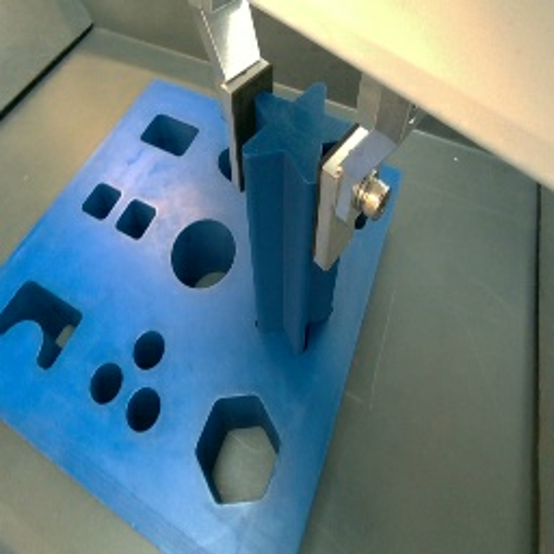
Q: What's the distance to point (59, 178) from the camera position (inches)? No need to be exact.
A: About 13in
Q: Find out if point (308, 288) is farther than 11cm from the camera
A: Yes
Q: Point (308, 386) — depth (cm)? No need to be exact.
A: About 19cm
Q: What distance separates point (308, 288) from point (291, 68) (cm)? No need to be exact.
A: About 28cm
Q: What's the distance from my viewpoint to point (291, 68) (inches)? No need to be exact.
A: About 14in
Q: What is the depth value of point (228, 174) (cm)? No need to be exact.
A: About 28cm
